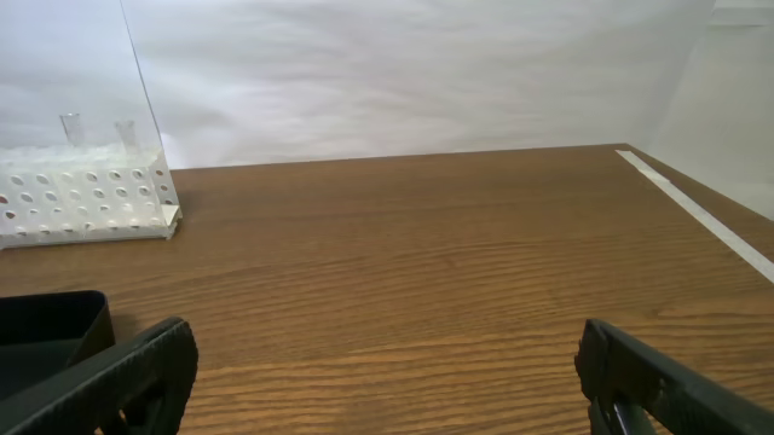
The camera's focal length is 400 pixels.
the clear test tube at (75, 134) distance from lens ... 0.415 m.
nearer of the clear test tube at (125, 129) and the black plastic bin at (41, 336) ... The black plastic bin.
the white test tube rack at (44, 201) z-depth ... 0.400 m.
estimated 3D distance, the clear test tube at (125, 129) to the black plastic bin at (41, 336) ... 0.230 m.
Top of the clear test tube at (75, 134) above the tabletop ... 0.125 m.
